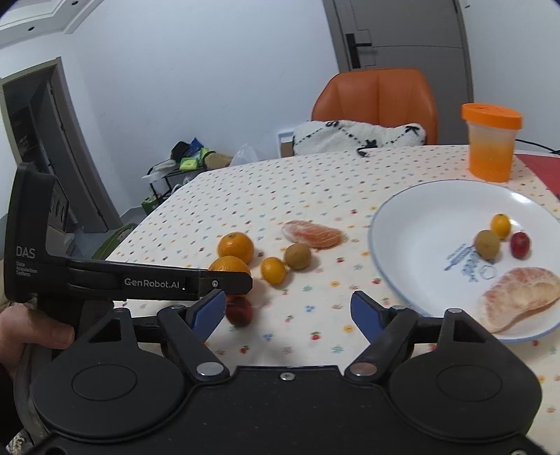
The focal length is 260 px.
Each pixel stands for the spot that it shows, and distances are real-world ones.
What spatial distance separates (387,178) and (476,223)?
0.559 ft

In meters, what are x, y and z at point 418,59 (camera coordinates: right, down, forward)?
(0.815, -1.066, 1.208)

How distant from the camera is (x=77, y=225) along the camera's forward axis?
9.061 ft

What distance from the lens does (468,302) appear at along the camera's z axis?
0.163m

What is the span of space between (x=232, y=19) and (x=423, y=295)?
1911mm

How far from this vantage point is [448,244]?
220 mm

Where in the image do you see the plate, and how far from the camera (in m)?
[420,228], 0.242 m

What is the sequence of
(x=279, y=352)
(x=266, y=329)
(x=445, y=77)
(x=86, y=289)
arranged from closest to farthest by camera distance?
1. (x=86, y=289)
2. (x=279, y=352)
3. (x=266, y=329)
4. (x=445, y=77)

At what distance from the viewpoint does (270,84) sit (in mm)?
1551

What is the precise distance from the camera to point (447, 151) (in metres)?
0.419

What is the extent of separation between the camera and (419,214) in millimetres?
247

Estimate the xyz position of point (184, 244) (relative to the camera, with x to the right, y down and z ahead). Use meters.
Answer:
(-0.143, 0.018, 0.345)

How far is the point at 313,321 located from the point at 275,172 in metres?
0.356

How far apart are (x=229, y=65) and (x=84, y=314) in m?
1.844

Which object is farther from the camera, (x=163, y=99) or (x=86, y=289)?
(x=163, y=99)

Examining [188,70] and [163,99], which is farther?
[163,99]

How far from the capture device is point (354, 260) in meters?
0.246

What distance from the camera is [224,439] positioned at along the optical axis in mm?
36
